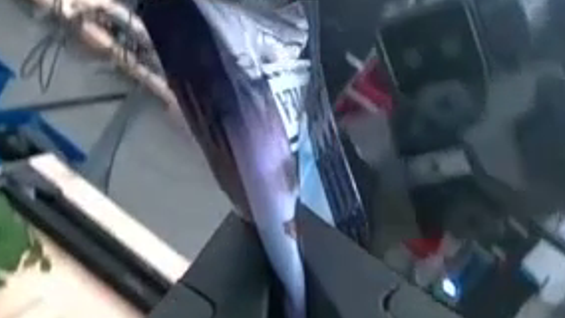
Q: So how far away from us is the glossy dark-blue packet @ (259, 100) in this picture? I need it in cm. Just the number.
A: 8.7
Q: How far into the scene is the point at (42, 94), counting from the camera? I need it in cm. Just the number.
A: 335.2
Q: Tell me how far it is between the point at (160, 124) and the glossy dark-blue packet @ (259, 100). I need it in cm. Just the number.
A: 416.7
